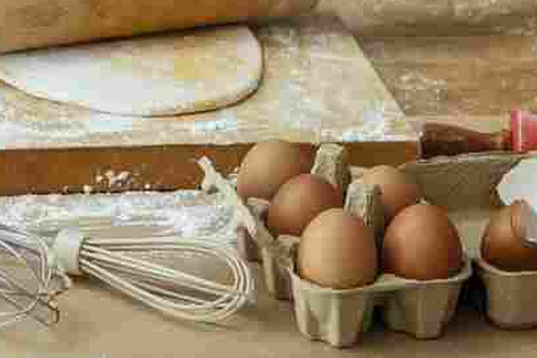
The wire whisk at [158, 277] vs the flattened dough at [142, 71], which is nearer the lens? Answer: wire whisk
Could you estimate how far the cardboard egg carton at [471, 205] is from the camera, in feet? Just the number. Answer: 4.4
